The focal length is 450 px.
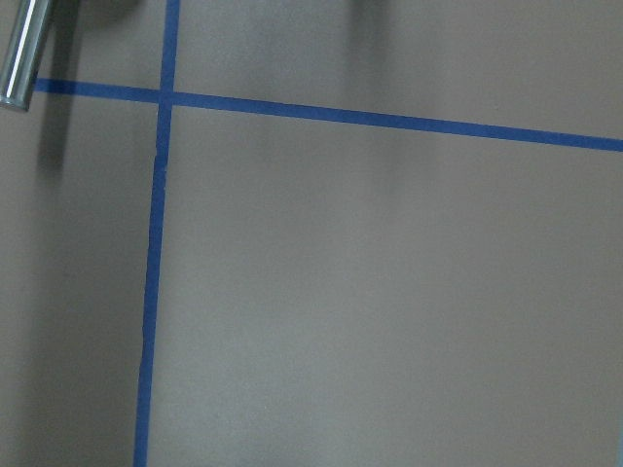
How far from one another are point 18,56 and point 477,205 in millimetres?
341

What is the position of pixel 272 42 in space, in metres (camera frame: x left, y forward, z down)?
(0.031, 0.346, -0.146)

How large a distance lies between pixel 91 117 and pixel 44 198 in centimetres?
7.0

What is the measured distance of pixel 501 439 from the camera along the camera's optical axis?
1.243 feet

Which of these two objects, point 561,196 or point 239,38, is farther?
point 561,196

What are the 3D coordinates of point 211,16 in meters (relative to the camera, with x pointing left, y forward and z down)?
(0.076, 0.340, -0.163)

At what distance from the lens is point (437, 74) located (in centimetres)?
36.1

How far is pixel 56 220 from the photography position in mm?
333

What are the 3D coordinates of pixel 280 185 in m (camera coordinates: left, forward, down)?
(0.025, 0.350, -0.036)

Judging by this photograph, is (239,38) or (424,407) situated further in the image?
(424,407)

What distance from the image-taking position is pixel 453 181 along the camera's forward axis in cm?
36.5

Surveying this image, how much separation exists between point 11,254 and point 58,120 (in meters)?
0.105

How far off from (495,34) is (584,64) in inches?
3.20

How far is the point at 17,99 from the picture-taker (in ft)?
0.898

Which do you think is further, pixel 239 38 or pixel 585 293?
pixel 585 293

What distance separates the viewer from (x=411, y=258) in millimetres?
364

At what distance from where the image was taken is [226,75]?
34.3cm

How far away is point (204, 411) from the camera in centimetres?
35.0

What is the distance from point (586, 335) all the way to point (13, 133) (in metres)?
0.484

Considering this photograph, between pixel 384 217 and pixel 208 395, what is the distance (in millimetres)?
196

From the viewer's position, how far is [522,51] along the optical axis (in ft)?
1.207
